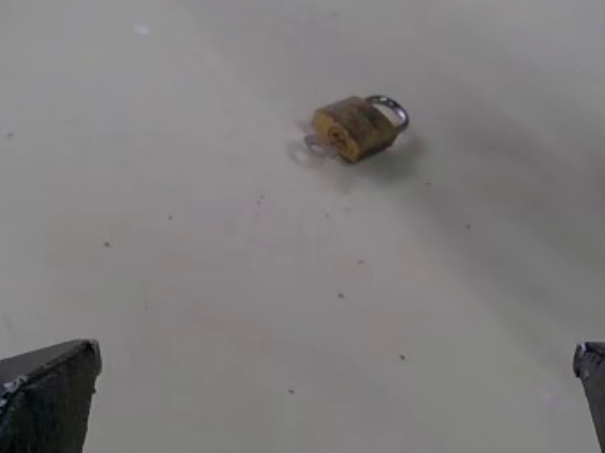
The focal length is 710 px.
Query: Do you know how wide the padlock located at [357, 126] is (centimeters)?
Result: 2.3
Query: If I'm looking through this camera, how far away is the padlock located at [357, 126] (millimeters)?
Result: 245
